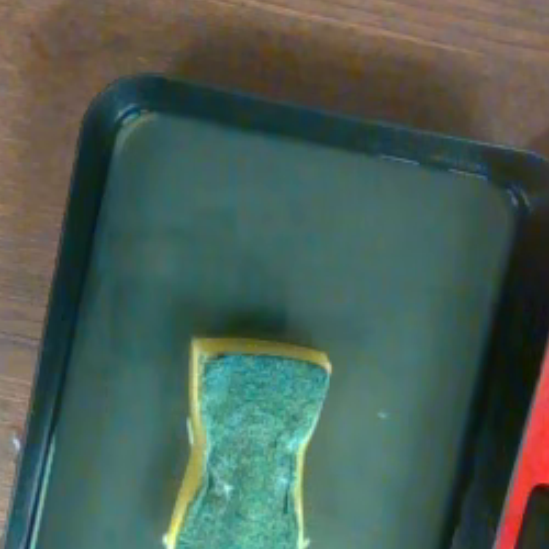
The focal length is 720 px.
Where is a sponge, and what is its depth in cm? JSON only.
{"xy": [231, 539], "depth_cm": 28.8}
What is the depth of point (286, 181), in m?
0.30
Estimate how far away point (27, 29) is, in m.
0.31
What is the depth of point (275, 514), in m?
0.29
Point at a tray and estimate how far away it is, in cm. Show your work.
Position in the image: (359, 240)
Endpoints: (38, 366), (512, 458)
Size in the image = √((512 − 38)² + (458 − 366)²) = 483 px
True size ≈ 19.3 cm
Distance = focal length × true size / size in the image = 720 × 19.3 / 483 = 28.8 cm
